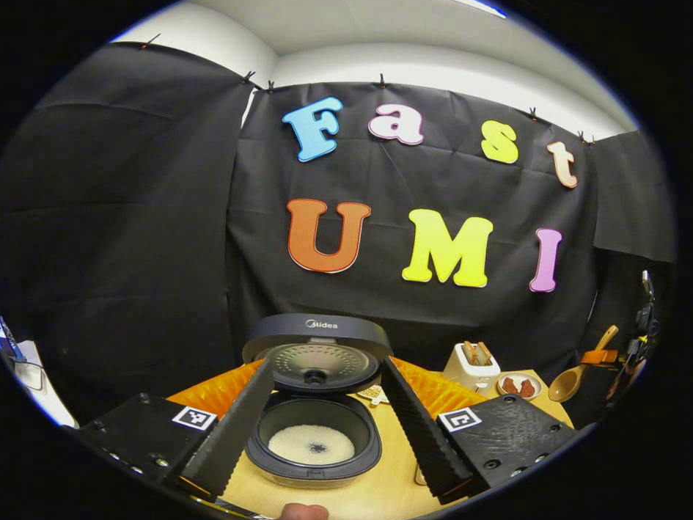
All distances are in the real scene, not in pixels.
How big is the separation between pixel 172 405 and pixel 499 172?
105.9 cm

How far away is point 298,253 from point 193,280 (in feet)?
1.39

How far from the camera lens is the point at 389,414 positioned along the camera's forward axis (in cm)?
47.6

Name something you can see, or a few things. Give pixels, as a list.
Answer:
- desk [374,493]
- rice cooker [314,442]

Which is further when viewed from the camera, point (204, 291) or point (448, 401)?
point (204, 291)

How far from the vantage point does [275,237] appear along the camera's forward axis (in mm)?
865

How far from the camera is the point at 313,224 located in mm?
855

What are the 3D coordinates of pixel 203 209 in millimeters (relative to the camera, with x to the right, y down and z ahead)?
(-528, -215, 734)

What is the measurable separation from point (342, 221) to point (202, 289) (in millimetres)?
617

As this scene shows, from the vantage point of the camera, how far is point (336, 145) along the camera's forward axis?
831mm

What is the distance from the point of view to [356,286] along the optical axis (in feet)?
2.79

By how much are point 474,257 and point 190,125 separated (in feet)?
3.88

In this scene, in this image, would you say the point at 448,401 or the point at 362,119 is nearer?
the point at 448,401

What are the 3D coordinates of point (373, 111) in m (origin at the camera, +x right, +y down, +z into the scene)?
(0.123, -0.708, 0.798)

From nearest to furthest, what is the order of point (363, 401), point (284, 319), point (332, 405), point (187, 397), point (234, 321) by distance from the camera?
point (187, 397) < point (284, 319) < point (332, 405) < point (363, 401) < point (234, 321)

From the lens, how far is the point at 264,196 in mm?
854

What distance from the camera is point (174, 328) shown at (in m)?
0.66

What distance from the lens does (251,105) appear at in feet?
2.63
